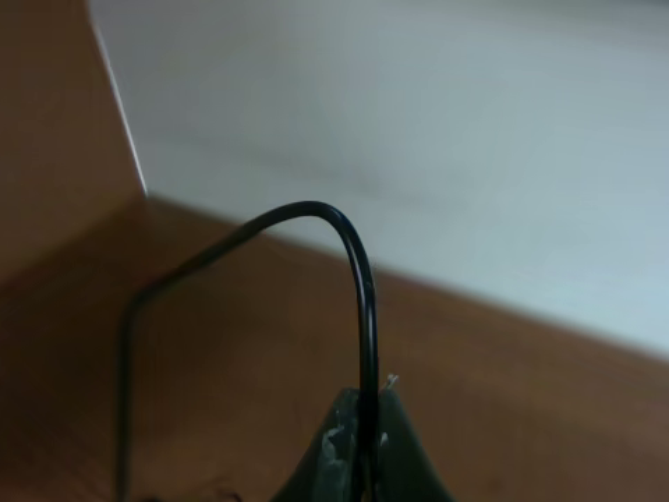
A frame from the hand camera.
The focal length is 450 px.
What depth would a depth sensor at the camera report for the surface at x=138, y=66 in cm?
About 67.1 centimetres from the camera.
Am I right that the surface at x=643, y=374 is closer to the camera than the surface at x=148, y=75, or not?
Yep
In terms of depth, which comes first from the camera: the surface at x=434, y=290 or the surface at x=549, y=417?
It looks like the surface at x=549, y=417 is nearer.
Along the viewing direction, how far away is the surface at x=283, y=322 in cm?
Roughly 59.0 centimetres.
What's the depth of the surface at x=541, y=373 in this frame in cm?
It's 53.5 centimetres away.
